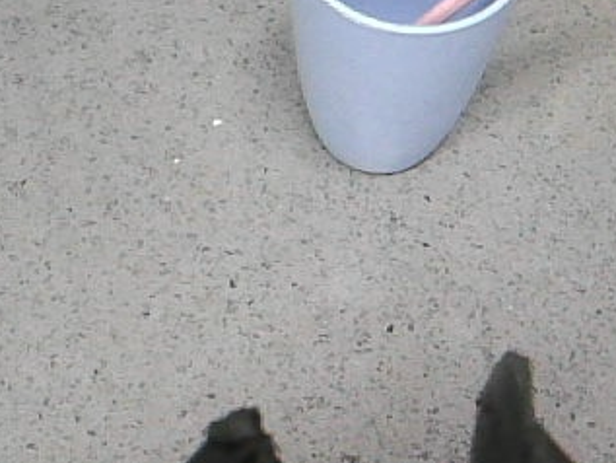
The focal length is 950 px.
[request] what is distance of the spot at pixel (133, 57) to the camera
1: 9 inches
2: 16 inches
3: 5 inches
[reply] 2
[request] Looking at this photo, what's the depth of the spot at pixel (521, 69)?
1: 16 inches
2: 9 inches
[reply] 1
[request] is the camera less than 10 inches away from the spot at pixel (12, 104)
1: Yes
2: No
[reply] 2
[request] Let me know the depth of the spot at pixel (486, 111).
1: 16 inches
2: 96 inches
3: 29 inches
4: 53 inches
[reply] 1
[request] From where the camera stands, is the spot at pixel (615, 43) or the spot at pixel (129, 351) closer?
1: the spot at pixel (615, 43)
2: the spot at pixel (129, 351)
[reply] 2
